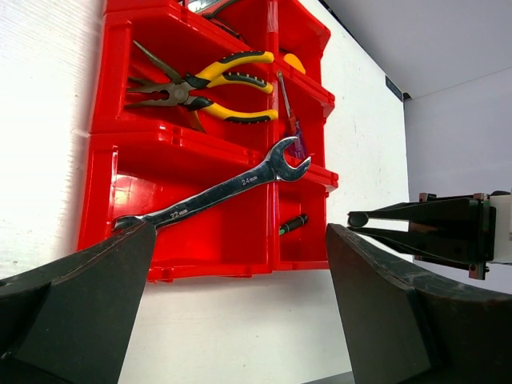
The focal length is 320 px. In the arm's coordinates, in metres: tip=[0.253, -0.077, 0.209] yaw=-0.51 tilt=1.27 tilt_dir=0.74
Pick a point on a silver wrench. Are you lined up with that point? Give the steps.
Silver wrench: at (274, 168)
Spot straight below the gripper: (93, 250)
Gap right in the image ≈ 0.137 m
Gap up in the image ≈ 0.088 m
Image right, in the arm's axes = (cos(yaw), sin(yaw)) = (cos(-0.51), sin(-0.51)) = (0.873, -0.488)
Image up, in the arm's axes = (-sin(yaw), cos(yaw)) = (0.488, 0.873)
Move = gap right × image right + gap up × image up = 0.137 × (0.873, -0.488) + 0.088 × (0.488, 0.873) = (0.163, 0.010) m
Target = tip + move = (0.253, -0.077) + (0.163, 0.010) = (0.416, -0.067) m
Distance to move = √(0.163² + 0.010²) = 0.163 m
Lined up (within 0.02 m)? 0.163 ≥ 0.02, so no
